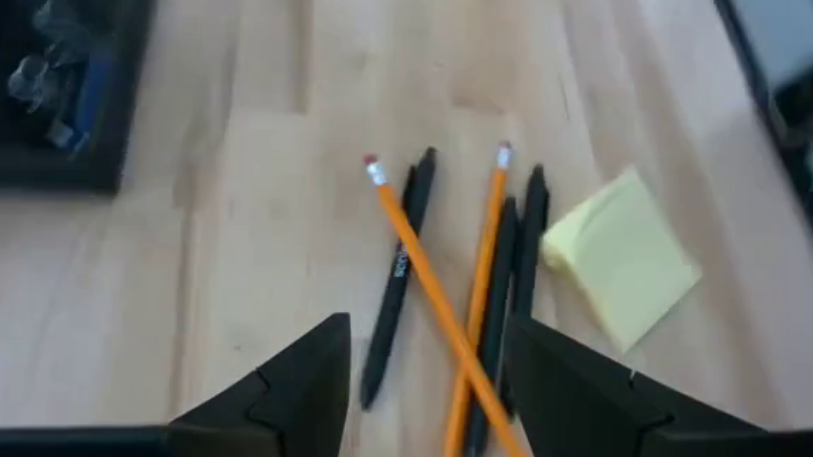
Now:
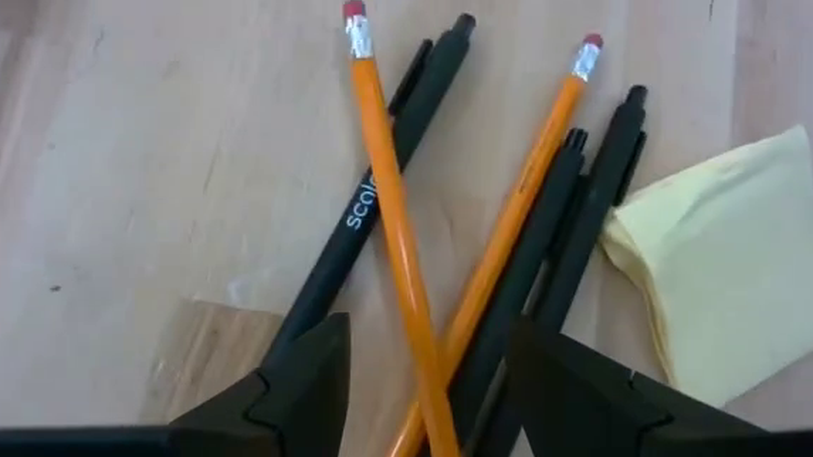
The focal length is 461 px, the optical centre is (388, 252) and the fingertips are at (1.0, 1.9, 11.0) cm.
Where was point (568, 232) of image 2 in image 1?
[520, 254]
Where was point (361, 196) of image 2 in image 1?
[399, 259]
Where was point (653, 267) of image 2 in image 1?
[574, 264]
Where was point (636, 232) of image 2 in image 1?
[557, 246]
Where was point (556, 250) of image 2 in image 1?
[516, 266]
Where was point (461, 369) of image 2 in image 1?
[481, 345]
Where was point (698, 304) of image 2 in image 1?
[607, 279]
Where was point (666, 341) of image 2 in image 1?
[596, 307]
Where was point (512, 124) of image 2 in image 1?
[471, 201]
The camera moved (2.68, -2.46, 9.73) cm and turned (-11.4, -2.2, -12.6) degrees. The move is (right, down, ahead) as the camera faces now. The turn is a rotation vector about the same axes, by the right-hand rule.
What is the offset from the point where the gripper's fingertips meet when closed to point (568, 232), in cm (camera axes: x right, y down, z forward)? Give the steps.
Same point in image 1: (520, 254)
Lens distortion: small
Corrected for the turn = (520, 254) rotated by (11.4, 2.2, 12.6) degrees = (548, 193)
Disparity in y = 193 - 232 = -39 px
Pixels from centre = 193 - 252 = -59 px
Depth = (focal length * move down - pixels from centre * move ahead) / disparity = (461 * (-2.46) - (-59) * 9.73) / (-39) = (-1134.06 - (-574.07)) / (-39) = -559.99 / (-39) = 14.4 cm
Right of the camera = (x - centre x) * depth / focal length = (568 - 388) * 14.4 / 461 = 5.6 cm
Down from the camera = (y - centre y) * depth / focal length = (232 - 252) * 14.4 / 461 = -0.6 cm
Offset = (right, down, depth) - fingertips = (5.6, -0.6, 14.4) - (1.0, 1.9, 11.0) = (4.6, -2.5, 3.4) cm
Between the fingers? no
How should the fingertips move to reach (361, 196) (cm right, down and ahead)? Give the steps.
Same point in image 1: (399, 259)
Lens distortion: small
Corrected for the turn = (399, 259) rotated by (11.4, 2.2, 12.6) degrees = (425, 171)
Disparity in x = 425 - 361 = 64 px
Pixels from centre = 425 - 388 = 37 px
Depth = (focal length * move right - pixels from centre * move ahead) / disparity = (461 * 2.68 - 37 * 9.73) / 64 = (1235.48 - 360.01) / 64 = 875.47 / 64 = 13.7 cm
Right of the camera = (x - centre x) * depth / focal length = (361 - 388) * 13.7 / 461 = -0.8 cm
Down from the camera = (y - centre y) * depth / focal length = (196 - 252) * 13.7 / 461 = -1.7 cm
Offset = (right, down, depth) - fingertips = (-0.8, -1.7, 13.7) - (1.0, 1.9, 11.0) = (-1.8, -3.6, 2.7) cm
Between the fingers? no
